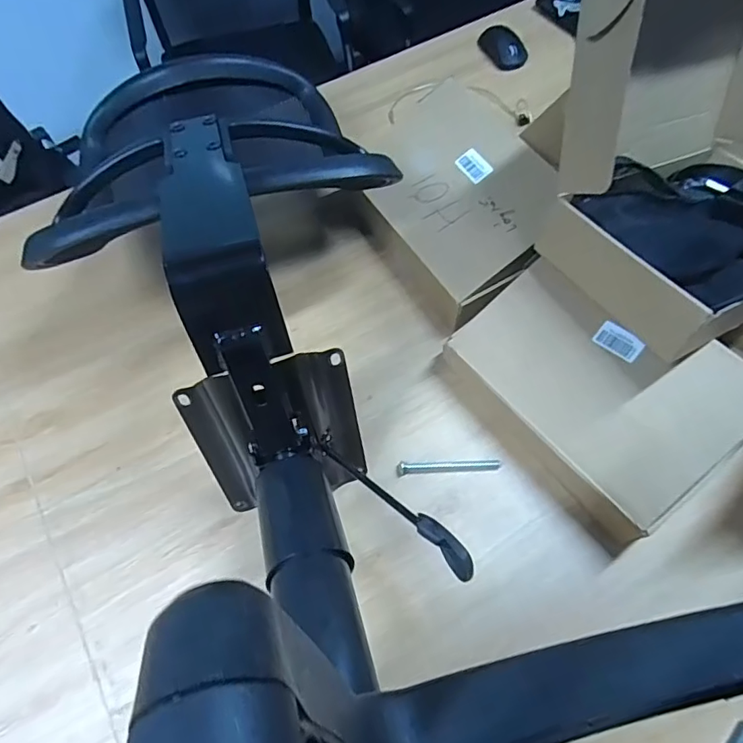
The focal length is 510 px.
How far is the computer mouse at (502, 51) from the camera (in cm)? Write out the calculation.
Edges: (486, 28), (521, 67)
Physical size ≈ 9.8 cm
Size in the image = sqrt((521 - 486)^2 + (67 - 28)^2) = 52 px
Depth = focal length * physical size / size in the image = 510 * 9.8 / 52 = 96.1 cm
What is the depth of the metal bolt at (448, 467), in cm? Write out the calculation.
Edges: (396, 469), (500, 467)
Physical size ≈ 12.5 cm
Size in the image = sqrt((500 - 396)^2 + (469 - 467)^2) = 104 px
Depth = focal length * physical size / size in the image = 510 * 12.5 / 104 = 61.3 cm
